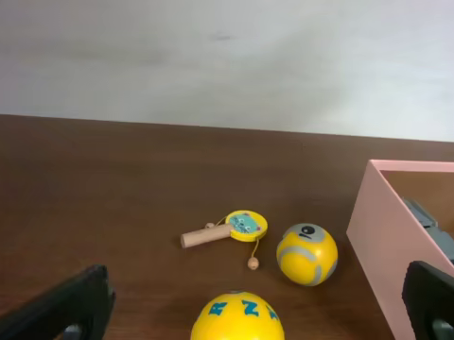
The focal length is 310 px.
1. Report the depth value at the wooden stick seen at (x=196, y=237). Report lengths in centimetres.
32.5
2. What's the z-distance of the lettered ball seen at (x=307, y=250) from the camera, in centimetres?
27.3
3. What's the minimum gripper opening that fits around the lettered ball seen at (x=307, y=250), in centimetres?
5.4
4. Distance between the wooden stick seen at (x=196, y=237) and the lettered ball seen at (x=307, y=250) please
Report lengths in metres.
0.122
